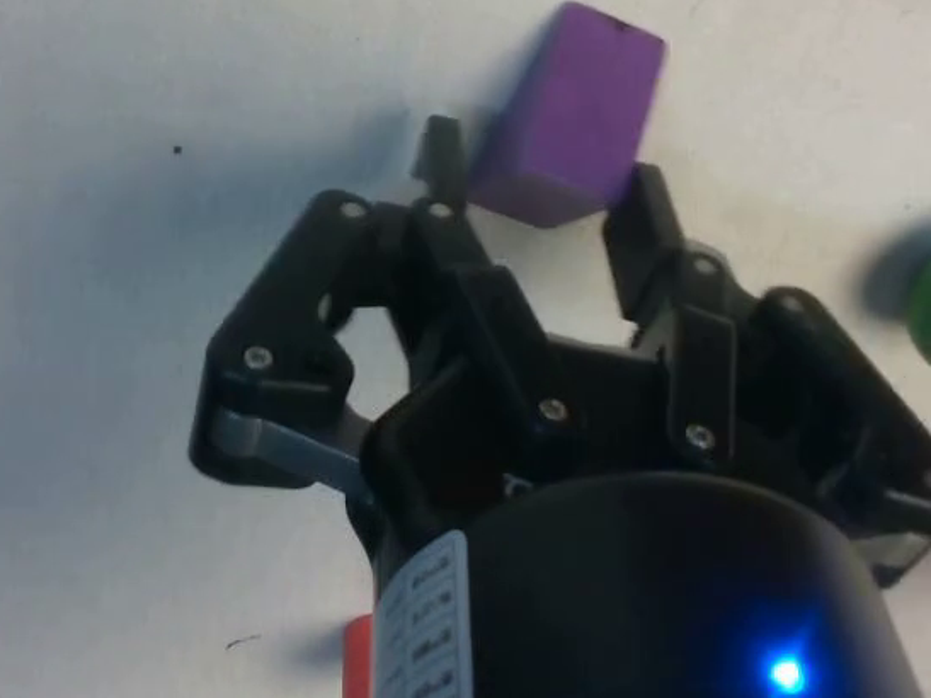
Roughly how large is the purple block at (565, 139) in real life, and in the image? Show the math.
True size ~ 5.4 cm
Endpoints: (529, 223), (618, 20)
Apparent size = sqrt((618 - 529)**2 + (223 - 20)**2) = 222 px
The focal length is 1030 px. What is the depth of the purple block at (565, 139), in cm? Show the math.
Distance from the camera = focal length * true size / apparent size = 1030 * 5.4 / 222 = 25.1 cm
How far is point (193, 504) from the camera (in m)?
0.347
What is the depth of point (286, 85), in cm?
24.5
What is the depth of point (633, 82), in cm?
23.2
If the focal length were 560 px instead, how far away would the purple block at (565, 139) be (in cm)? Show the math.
Distance from the camera = focal length * true size / apparent size = 560 * 5.4 / 222 = 13.6 cm
